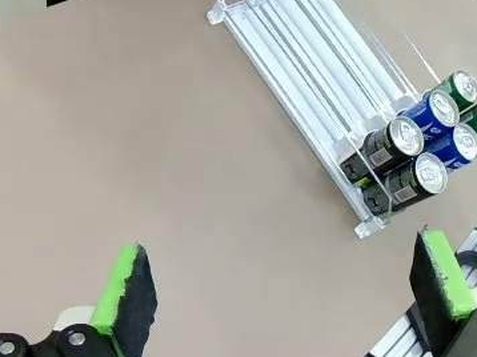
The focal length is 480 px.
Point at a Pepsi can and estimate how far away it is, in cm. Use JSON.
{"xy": [435, 113], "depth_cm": 57.7}
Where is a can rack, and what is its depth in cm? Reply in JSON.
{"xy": [333, 77], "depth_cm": 72.3}
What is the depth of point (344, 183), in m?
0.651
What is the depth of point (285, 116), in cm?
66.4
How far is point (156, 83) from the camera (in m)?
0.603
